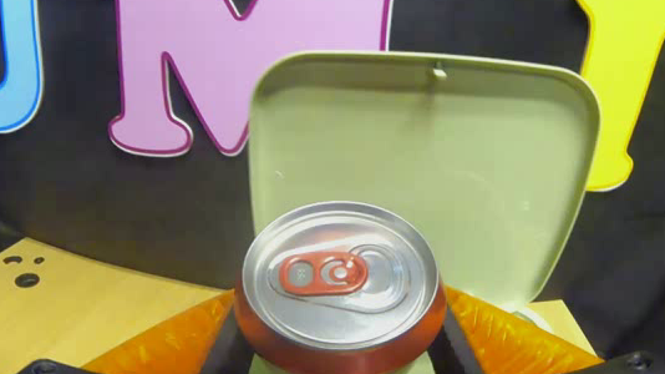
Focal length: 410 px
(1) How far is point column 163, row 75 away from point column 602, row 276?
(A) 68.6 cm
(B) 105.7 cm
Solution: (A) 68.6 cm
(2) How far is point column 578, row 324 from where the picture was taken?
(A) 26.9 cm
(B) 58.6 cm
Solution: (B) 58.6 cm
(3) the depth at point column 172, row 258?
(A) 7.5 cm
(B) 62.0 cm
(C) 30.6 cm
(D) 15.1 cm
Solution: (B) 62.0 cm
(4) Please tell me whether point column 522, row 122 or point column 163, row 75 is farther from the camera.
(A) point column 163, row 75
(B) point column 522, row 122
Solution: (A) point column 163, row 75
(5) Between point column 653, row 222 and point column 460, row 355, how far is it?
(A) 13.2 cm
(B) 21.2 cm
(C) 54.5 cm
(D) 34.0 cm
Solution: (C) 54.5 cm
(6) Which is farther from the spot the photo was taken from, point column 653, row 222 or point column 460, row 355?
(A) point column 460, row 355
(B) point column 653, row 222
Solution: (B) point column 653, row 222
